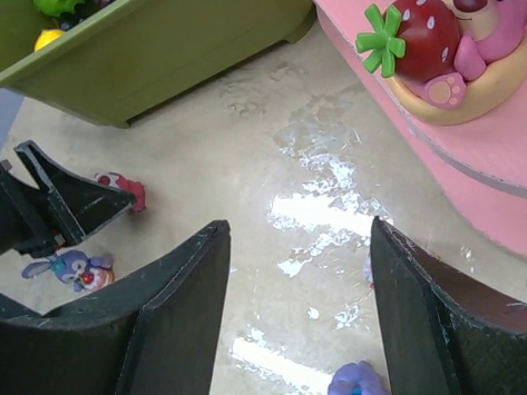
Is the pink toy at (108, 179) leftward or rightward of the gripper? left
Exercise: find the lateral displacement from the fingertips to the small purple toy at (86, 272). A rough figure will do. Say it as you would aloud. left by twenty-three centimetres
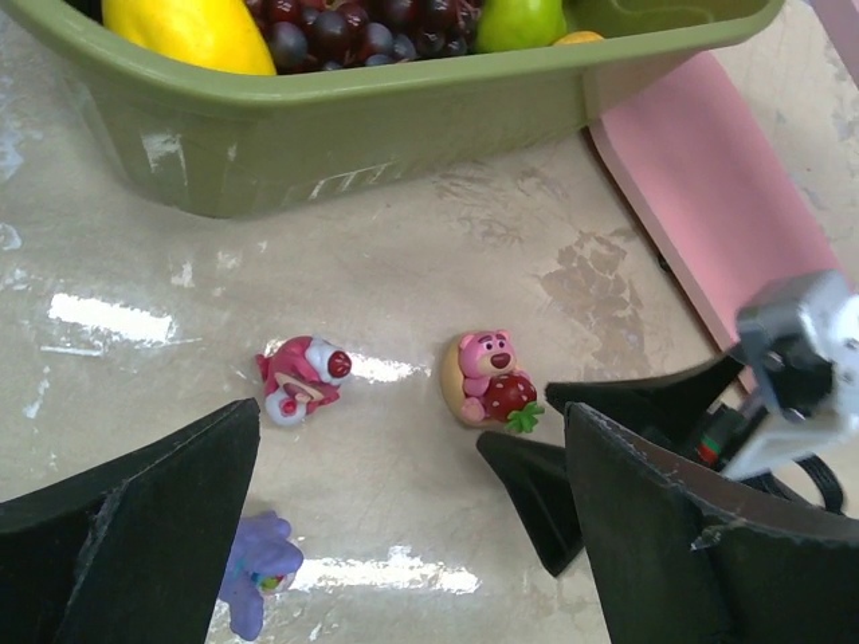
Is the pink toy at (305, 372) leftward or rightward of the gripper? left
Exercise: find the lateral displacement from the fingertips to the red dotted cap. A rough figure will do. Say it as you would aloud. left by four centimetres
